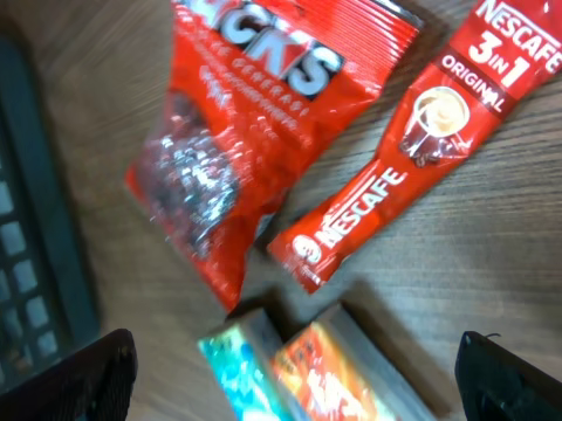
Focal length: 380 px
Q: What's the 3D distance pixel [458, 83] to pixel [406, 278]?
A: 8.5 centimetres
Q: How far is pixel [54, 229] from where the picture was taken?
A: 35.2 centimetres
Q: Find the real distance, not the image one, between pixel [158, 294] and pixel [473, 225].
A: 24.8 centimetres
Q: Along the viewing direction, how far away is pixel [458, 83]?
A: 12.5 centimetres
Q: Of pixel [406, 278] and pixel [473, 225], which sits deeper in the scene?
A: pixel [406, 278]
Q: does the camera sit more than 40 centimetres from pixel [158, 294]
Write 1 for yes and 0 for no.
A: 0
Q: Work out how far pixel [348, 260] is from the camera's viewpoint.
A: 18.5 centimetres
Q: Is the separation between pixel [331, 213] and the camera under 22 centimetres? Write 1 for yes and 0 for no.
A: 1
